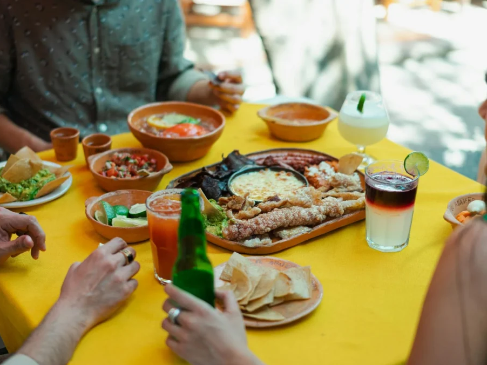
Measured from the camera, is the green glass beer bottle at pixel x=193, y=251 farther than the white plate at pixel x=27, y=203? nope
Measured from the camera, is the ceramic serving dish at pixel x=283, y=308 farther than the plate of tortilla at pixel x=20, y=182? nope
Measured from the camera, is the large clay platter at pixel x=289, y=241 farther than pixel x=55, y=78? nope
